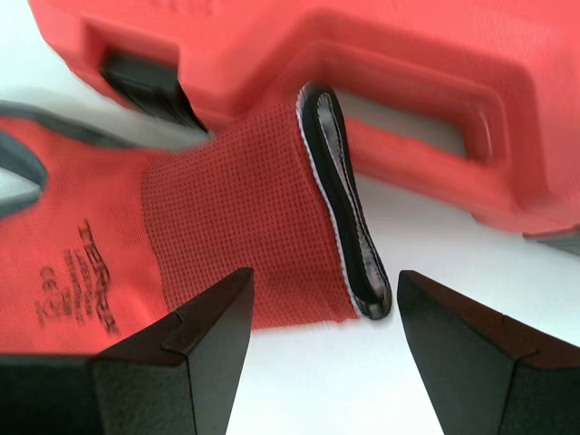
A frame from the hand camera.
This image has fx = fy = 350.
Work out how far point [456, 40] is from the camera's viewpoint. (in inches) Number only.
4.4
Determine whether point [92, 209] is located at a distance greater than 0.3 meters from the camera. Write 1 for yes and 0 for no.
0
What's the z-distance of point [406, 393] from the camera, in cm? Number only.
14.3
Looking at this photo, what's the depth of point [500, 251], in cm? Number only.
15.0
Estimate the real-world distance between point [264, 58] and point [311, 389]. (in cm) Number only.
12.7
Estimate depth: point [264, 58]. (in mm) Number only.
113
